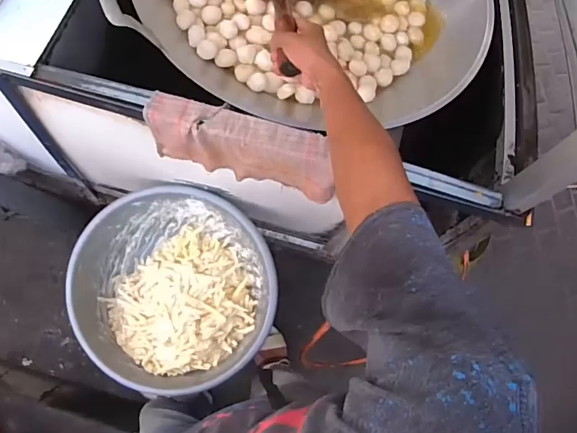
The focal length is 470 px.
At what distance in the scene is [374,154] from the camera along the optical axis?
451 mm

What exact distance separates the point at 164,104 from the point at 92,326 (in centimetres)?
58.5

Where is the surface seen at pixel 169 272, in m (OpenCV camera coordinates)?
(-0.262, 0.127, 1.009)

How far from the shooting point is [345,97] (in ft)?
1.709

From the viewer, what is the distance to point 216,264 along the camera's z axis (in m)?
1.039

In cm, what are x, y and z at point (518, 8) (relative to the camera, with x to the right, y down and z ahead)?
(48.4, -38.7, 78.0)

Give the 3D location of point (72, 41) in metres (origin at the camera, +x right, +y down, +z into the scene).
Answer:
(-0.373, -0.308, 0.709)

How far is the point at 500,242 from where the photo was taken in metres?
1.392

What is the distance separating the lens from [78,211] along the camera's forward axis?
1.115 meters

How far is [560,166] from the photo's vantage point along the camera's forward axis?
55.0 centimetres

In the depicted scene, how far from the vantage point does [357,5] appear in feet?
2.794

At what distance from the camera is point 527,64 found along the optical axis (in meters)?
0.734

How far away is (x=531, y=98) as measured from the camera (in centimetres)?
72.1

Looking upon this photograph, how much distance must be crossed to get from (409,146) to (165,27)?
0.750 metres
